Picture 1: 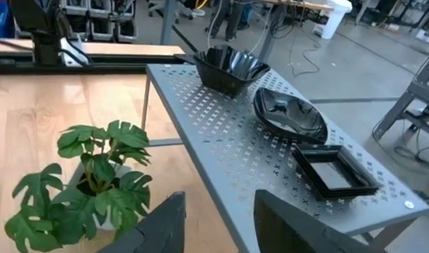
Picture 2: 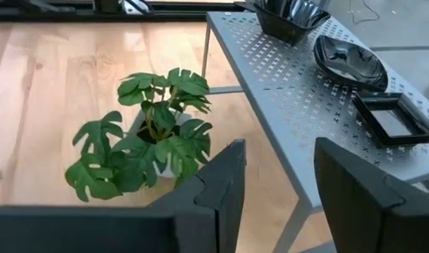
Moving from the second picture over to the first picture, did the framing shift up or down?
up
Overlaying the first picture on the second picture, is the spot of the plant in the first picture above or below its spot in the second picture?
below
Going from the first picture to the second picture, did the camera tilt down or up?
down
